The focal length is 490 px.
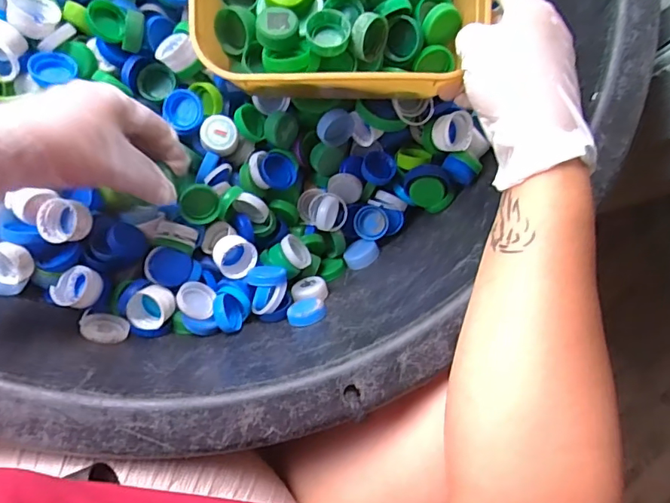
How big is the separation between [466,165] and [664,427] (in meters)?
0.729

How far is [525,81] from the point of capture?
26.8cm

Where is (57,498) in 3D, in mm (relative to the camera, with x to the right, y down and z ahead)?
(-112, 101, 207)

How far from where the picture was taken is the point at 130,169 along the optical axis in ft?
1.101

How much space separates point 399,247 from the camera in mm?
446

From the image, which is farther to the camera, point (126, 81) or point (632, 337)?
point (632, 337)

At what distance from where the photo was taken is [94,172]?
317mm

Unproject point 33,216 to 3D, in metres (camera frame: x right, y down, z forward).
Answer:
(-0.221, -0.025, 0.376)

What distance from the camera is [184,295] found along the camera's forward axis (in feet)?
1.287

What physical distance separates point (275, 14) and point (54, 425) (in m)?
0.287

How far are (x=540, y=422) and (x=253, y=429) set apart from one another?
0.158 metres

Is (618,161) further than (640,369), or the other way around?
(640,369)

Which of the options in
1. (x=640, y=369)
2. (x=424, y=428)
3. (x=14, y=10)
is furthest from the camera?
(x=640, y=369)

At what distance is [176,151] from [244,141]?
0.065 metres

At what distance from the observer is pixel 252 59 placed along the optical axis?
0.353 m

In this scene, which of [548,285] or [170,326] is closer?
[548,285]

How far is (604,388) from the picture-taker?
0.247 metres

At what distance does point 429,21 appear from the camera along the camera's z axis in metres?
0.356

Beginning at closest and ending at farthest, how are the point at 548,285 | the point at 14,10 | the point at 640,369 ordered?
the point at 548,285
the point at 14,10
the point at 640,369

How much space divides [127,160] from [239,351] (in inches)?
5.99

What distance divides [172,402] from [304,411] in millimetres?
76

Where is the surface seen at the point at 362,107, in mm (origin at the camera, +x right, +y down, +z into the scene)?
(23, -119, 408)

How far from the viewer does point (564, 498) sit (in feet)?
0.771
